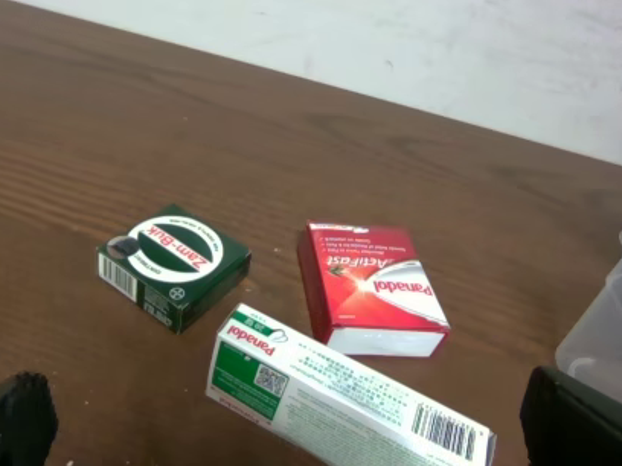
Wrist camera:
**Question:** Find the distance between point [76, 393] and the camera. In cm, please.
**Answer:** 23.1 centimeters

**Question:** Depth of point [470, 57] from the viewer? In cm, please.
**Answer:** 54.6 centimeters

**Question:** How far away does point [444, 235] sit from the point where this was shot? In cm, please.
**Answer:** 40.6 centimeters

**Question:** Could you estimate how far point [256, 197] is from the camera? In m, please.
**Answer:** 0.387 meters

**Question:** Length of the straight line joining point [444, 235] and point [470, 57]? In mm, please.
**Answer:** 248 millimeters

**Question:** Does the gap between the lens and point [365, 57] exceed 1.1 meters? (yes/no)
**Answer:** no

